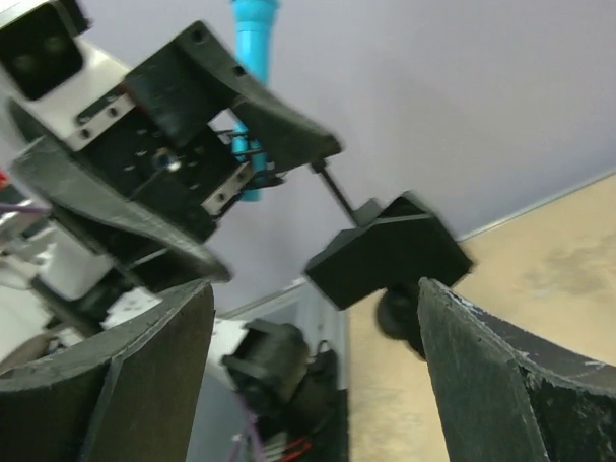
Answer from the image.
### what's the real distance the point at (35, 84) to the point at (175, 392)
Approximately 20.9 cm.

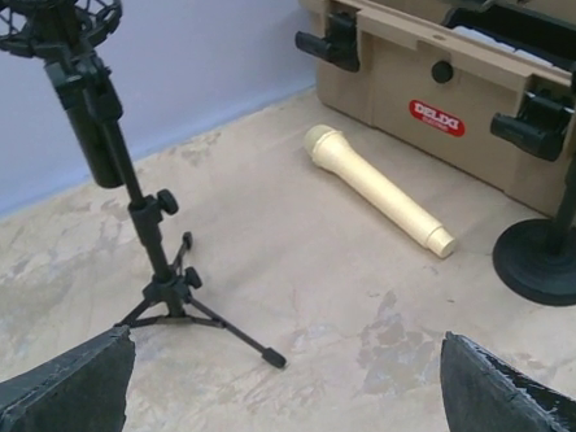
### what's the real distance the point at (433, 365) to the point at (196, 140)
Approximately 43.9 cm.

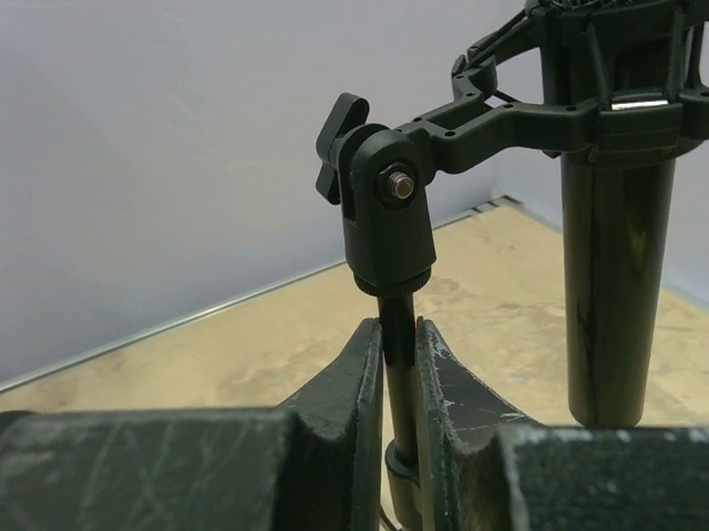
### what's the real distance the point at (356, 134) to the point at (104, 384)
Approximately 43.5 cm.

